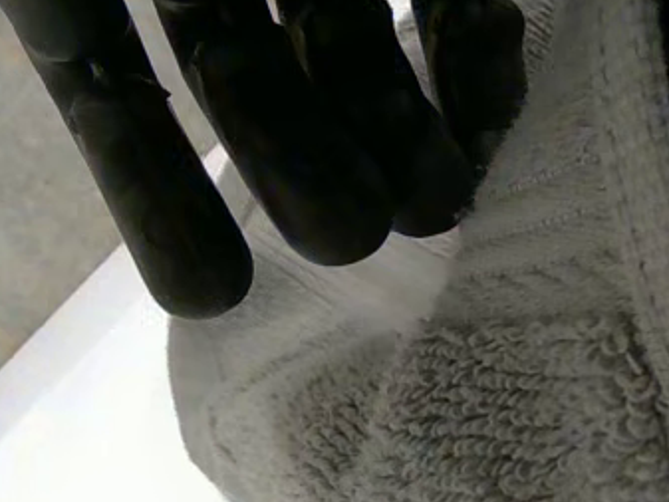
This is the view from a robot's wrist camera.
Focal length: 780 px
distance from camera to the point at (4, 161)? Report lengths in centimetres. 60.2 centimetres
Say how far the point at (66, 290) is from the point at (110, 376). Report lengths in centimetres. 20.2 centimetres
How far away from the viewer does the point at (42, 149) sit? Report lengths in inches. 23.9 inches
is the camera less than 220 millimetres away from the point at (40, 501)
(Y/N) N
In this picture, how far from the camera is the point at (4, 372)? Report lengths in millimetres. 613 millimetres
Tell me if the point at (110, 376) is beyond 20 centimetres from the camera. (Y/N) Y
